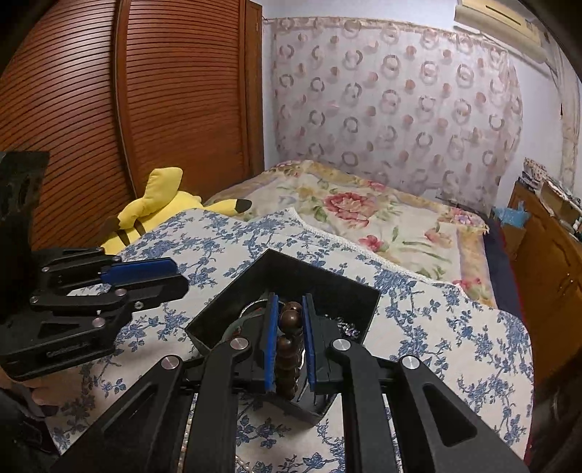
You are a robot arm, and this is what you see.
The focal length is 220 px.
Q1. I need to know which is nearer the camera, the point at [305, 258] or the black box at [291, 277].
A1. the black box at [291, 277]

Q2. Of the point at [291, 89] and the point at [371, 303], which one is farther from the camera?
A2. the point at [291, 89]

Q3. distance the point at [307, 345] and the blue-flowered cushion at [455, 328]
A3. approximately 24cm

